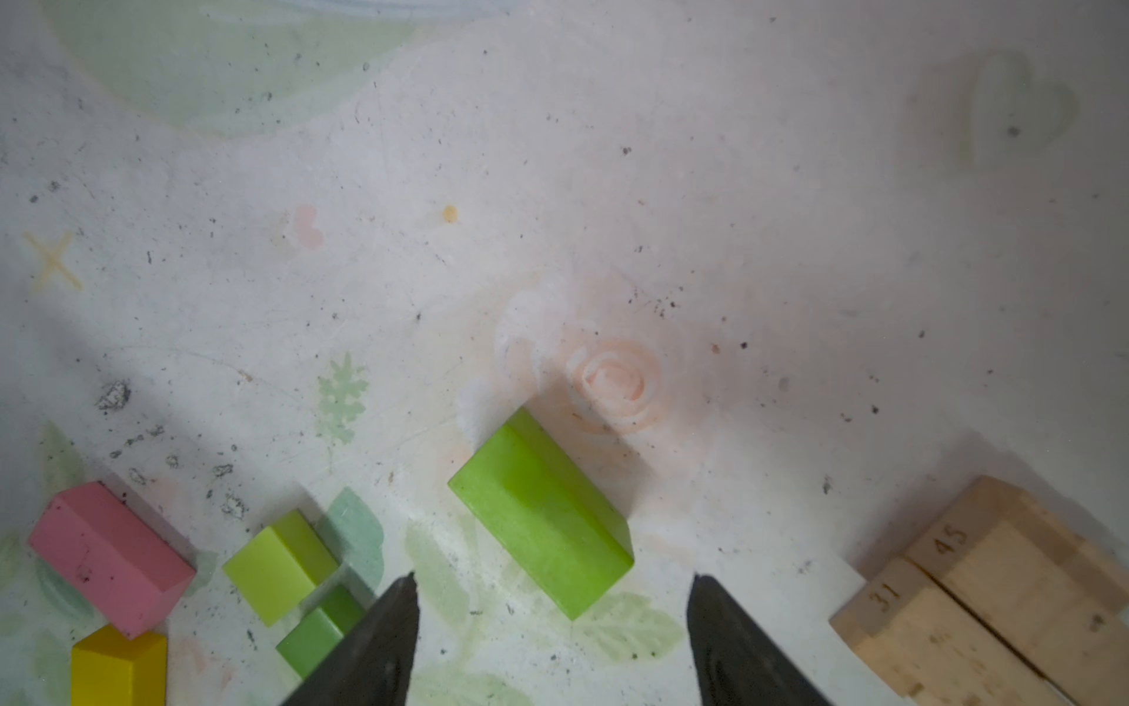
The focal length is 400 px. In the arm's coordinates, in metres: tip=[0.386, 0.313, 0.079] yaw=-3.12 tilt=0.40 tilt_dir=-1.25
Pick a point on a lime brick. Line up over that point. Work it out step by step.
Lime brick: pixel (540, 513)
Spot straight below the gripper: (562, 531)
Error right in the picture ~ -0.008 m
Error up in the picture ~ 0.005 m
Picture right, in the arm's axes = (cos(yaw), sin(yaw)) = (cos(-3.12), sin(-3.12)) = (-1.000, -0.022)
Picture up, in the arm's axes = (-sin(yaw), cos(yaw)) = (0.022, -1.000)
Move = error right * picture right + error up * picture up = -0.008 * (-1.000, -0.022) + 0.005 * (0.022, -1.000) = (0.008, -0.005) m
New position = tip + move = (0.386, 0.313) + (0.008, -0.005) = (0.394, 0.308) m
Distance to move = sqrt(0.008**2 + (-0.005)**2) = 0.009 m
Lined up before moving (within 0.02 m)? 0.009 < 0.02, so yes
